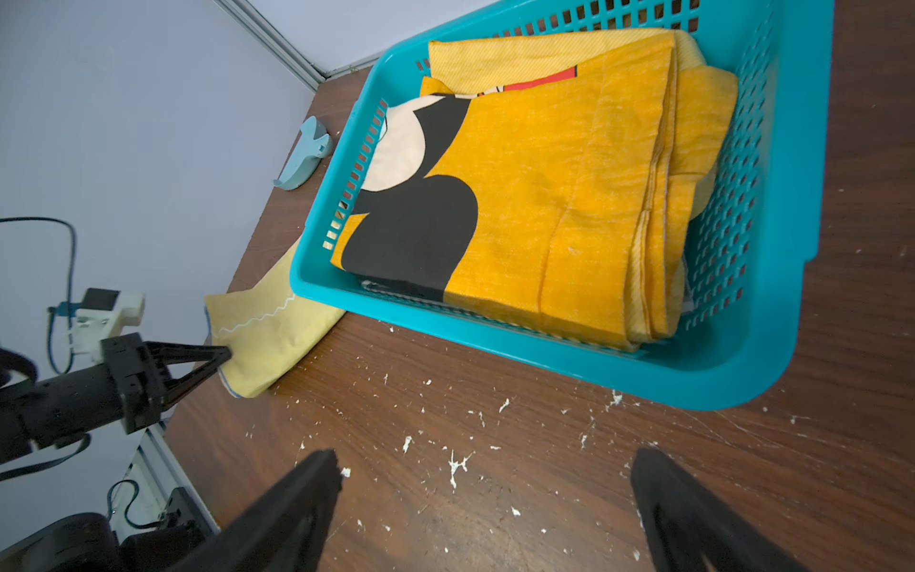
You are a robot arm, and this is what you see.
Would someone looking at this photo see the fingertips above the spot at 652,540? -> Yes.
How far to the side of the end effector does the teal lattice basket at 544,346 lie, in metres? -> It's 0.040 m right.
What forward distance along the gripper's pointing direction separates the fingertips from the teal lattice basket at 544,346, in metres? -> Close to 0.072 m.
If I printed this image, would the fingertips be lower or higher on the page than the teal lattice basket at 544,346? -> The fingertips are lower in the image.
